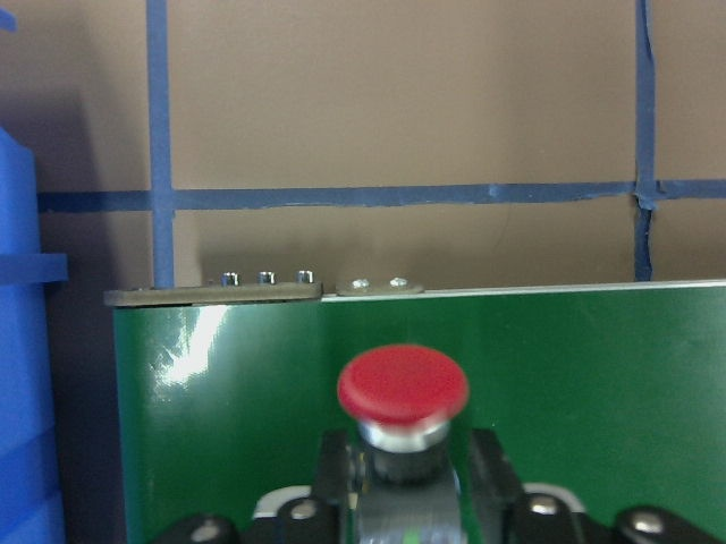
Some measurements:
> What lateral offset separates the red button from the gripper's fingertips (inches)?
0.1 inches to the left
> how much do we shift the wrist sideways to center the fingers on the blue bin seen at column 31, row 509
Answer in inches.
6.3 inches to the left
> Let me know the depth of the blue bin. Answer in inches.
around 9.1 inches
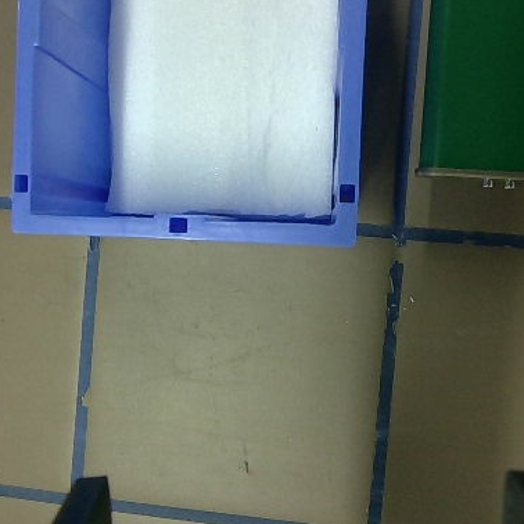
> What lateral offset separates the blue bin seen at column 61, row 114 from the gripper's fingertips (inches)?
5.4 inches to the left
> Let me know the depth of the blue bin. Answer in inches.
around 16.2 inches
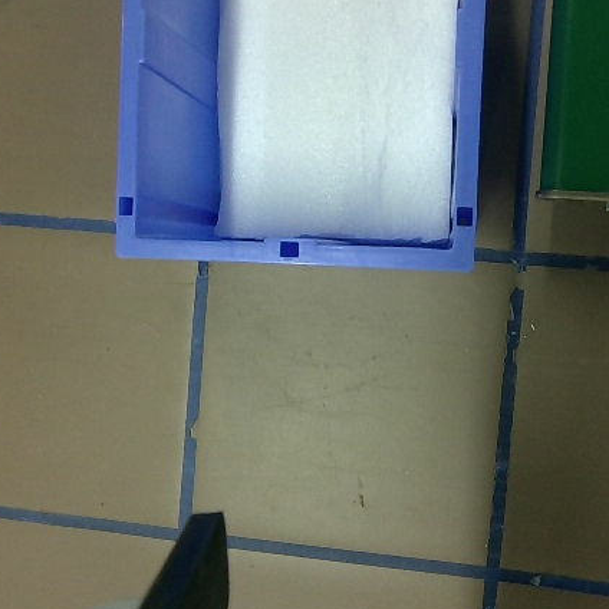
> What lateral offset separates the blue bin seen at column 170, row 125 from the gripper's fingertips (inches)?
5.5 inches to the left
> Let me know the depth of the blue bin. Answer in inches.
around 16.2 inches
